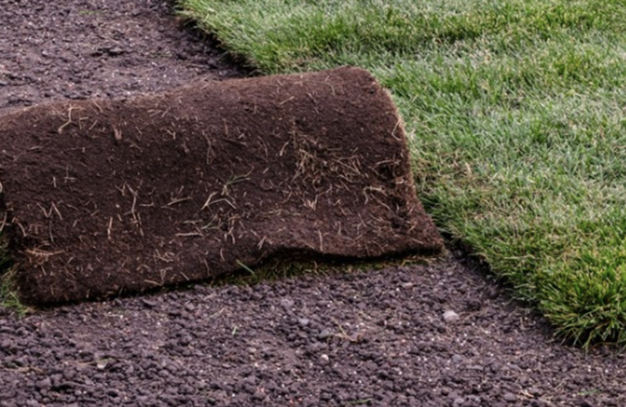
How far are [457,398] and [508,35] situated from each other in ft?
8.35

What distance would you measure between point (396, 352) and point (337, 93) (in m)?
1.03

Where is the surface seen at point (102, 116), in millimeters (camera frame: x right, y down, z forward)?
(-651, -268, 4101)

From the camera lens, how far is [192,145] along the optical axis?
4.10m

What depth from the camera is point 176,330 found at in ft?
12.3

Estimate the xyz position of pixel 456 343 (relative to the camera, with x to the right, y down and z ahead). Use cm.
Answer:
(41, 40, 370)

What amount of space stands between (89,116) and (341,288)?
0.95 metres

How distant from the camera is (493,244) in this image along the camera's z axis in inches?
162

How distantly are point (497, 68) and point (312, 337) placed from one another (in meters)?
1.98

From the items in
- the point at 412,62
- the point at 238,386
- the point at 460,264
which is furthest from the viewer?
the point at 412,62

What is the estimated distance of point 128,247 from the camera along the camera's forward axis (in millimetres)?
3957

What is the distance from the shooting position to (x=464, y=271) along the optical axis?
4085mm

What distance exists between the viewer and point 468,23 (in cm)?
571

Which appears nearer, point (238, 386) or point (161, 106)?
point (238, 386)

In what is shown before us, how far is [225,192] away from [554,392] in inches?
48.7

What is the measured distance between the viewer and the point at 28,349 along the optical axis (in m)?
3.64

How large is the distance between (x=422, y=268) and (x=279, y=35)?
1.79m

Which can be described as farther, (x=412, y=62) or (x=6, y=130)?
(x=412, y=62)

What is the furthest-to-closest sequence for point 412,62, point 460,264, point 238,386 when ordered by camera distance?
point 412,62 > point 460,264 > point 238,386

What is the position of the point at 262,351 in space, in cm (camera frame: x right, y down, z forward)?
(-14, 42, 366)

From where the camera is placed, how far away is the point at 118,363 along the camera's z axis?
3590 mm

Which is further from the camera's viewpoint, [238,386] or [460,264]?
[460,264]

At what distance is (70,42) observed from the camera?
5737mm
